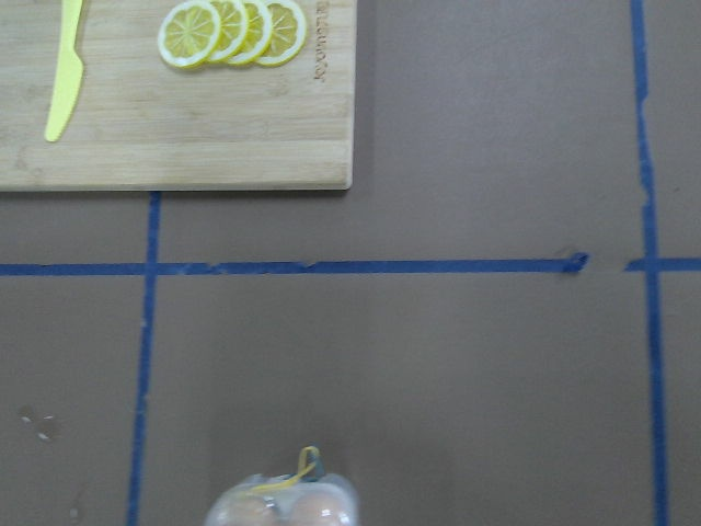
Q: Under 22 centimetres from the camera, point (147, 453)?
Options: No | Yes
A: No
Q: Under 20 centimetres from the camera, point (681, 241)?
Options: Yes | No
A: No
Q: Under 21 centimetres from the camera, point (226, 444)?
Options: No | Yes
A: No
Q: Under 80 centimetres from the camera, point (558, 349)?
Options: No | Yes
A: Yes
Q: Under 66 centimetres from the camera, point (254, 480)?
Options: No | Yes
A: Yes
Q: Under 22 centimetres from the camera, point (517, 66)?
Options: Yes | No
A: No
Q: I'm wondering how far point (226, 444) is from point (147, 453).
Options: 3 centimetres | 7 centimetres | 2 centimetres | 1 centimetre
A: 7 centimetres
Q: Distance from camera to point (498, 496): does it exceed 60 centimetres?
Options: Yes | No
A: No
